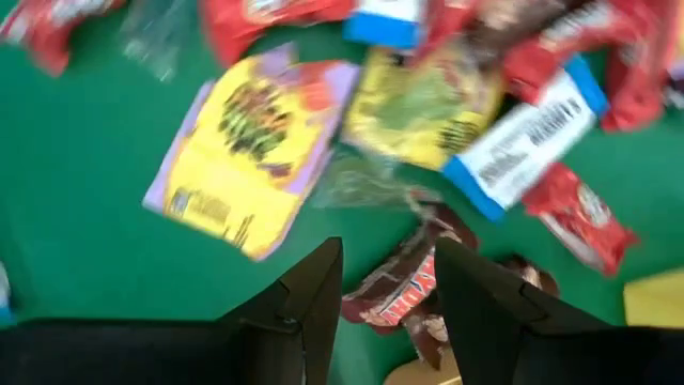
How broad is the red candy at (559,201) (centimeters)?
Around 3.2 cm, I'd say.
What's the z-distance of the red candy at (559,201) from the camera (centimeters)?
Looks like 19.0 cm.
